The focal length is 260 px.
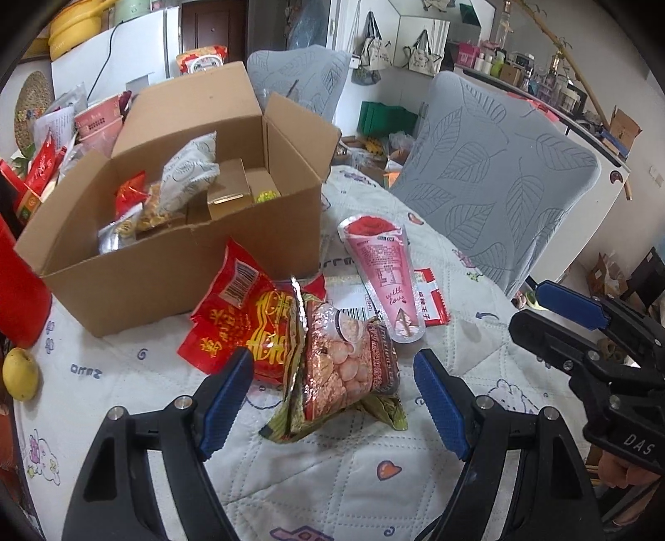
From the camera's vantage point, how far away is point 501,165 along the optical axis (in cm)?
41.8

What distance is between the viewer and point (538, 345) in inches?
3.46

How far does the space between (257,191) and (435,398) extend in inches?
11.86

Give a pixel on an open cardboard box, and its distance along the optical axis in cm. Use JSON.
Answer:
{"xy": [174, 266], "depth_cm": 14.5}

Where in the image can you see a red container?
[16, 286]

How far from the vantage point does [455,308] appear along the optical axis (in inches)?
8.18

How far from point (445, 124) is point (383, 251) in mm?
475

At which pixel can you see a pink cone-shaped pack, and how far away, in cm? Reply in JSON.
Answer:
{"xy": [382, 266], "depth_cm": 21.1}

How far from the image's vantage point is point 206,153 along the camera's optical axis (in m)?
0.24

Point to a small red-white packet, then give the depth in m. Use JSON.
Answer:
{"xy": [432, 303], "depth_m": 0.204}

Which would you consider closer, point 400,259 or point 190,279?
point 190,279

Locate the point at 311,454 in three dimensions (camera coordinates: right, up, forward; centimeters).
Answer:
(-1.2, -10.8, 13.3)

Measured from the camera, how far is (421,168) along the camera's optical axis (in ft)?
1.79

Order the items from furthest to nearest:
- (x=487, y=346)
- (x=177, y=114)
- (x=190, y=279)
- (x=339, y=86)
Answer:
(x=339, y=86) → (x=177, y=114) → (x=487, y=346) → (x=190, y=279)

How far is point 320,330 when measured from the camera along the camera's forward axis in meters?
0.12

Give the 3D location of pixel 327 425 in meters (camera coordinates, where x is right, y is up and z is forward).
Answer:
(-0.002, -0.093, 0.147)

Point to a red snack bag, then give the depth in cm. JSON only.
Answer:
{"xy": [236, 320], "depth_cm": 15.8}

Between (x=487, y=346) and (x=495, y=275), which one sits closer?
(x=487, y=346)

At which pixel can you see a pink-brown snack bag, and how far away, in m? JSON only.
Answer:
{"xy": [344, 366], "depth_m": 0.108}

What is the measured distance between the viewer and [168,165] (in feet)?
0.75

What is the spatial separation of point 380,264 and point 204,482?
0.641ft

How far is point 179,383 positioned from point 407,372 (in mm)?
168

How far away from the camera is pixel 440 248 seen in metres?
0.26
